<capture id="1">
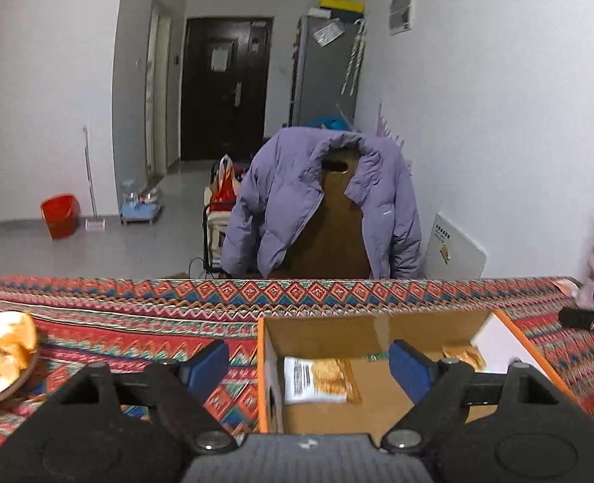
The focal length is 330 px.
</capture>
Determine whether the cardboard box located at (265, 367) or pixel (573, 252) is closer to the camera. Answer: cardboard box located at (265, 367)
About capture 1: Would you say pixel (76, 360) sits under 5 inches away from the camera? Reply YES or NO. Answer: NO.
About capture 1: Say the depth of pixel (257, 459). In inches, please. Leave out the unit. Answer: 2.0
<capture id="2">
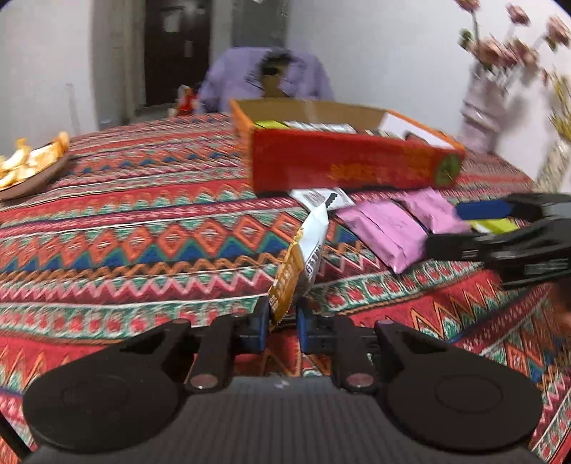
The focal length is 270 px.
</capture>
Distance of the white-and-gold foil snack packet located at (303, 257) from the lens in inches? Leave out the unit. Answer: 4.8
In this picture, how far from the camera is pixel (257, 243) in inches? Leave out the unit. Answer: 9.1
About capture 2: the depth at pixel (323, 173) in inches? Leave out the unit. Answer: 11.1
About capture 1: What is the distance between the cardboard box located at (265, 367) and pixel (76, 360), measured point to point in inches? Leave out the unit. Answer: 10.2
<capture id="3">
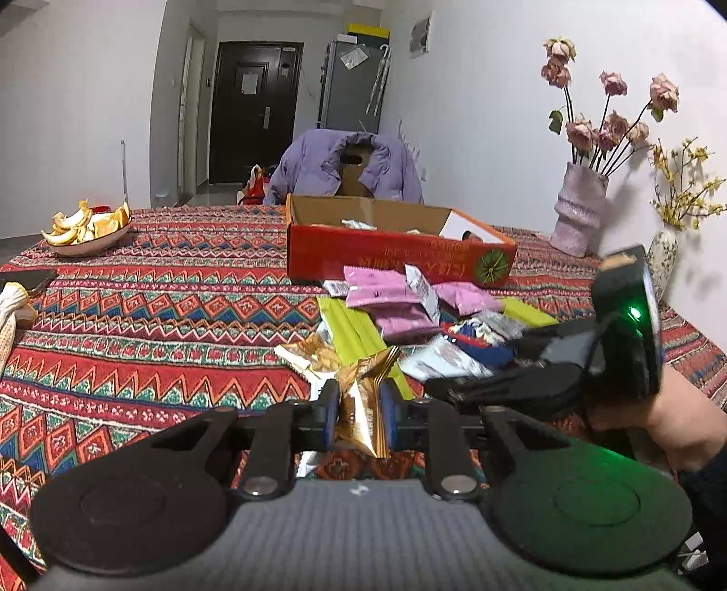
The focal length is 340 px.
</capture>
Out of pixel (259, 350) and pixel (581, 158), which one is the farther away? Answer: pixel (581, 158)
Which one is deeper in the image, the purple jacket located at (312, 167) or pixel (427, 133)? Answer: pixel (427, 133)
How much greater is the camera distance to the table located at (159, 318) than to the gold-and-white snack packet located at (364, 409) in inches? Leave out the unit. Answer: 7.5
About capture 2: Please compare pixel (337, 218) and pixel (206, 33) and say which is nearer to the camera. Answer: pixel (337, 218)
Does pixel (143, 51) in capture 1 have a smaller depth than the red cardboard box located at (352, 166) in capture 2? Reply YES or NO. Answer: NO.
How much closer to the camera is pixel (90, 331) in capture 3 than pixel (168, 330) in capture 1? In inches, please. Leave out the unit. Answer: 5.1
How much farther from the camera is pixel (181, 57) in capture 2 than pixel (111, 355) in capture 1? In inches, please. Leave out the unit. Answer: 120.9
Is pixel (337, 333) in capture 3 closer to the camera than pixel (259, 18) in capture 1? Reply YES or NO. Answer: YES.
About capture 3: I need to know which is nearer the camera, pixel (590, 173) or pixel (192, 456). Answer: pixel (192, 456)
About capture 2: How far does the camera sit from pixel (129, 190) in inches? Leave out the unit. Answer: 11.1
